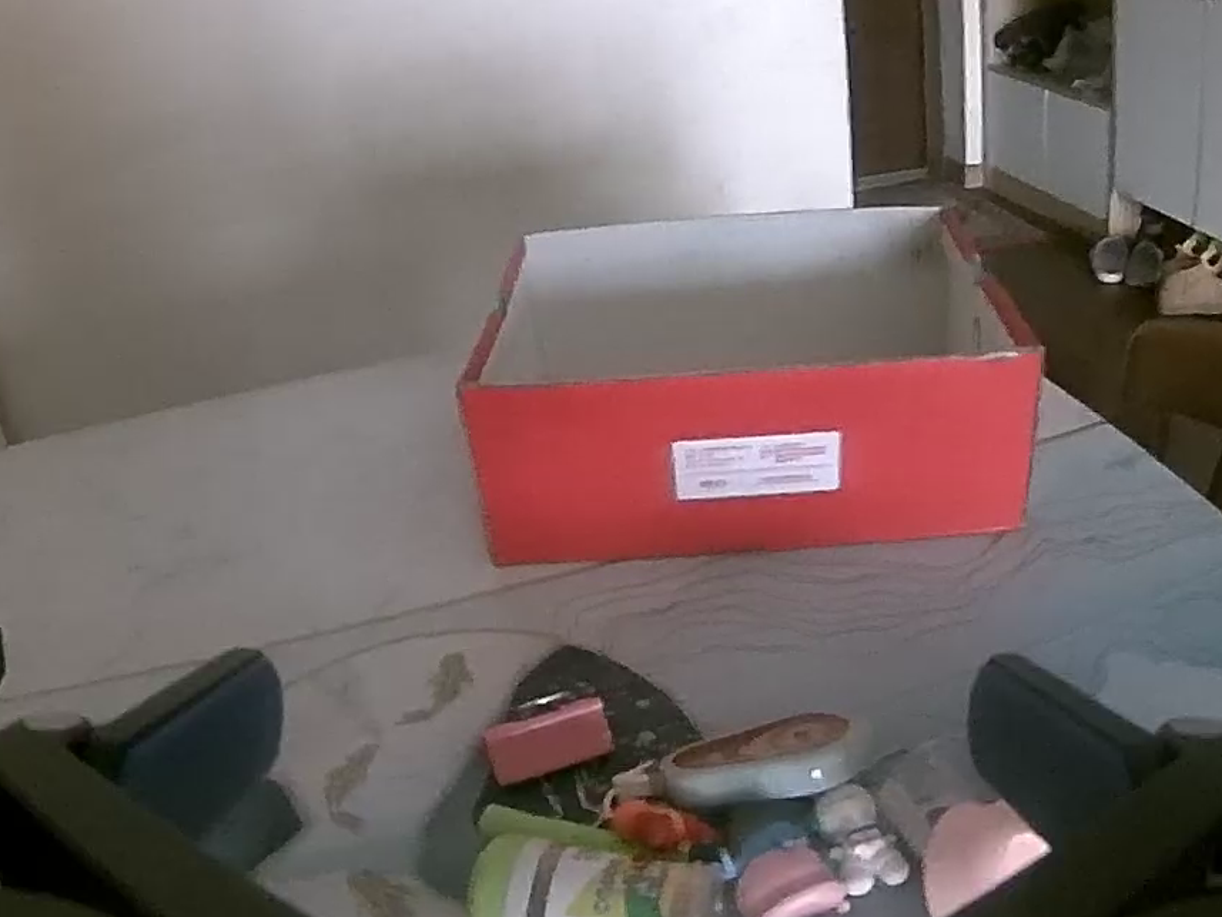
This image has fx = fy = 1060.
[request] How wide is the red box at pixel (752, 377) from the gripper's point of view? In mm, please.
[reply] 268
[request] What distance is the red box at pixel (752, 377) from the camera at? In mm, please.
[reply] 469
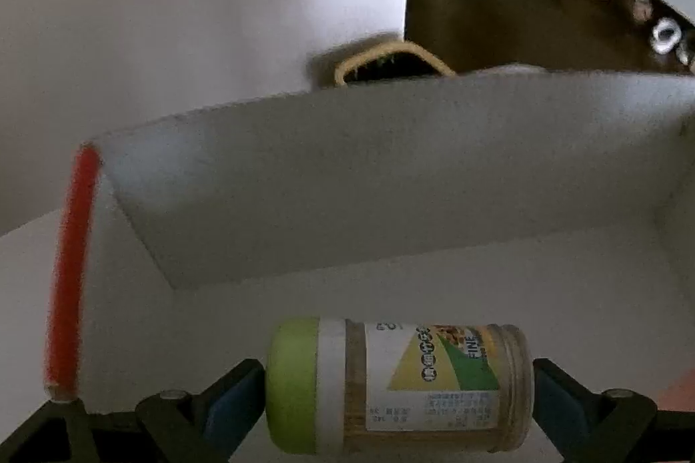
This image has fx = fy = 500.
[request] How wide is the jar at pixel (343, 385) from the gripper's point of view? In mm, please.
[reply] 32
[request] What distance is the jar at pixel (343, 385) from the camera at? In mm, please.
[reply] 112
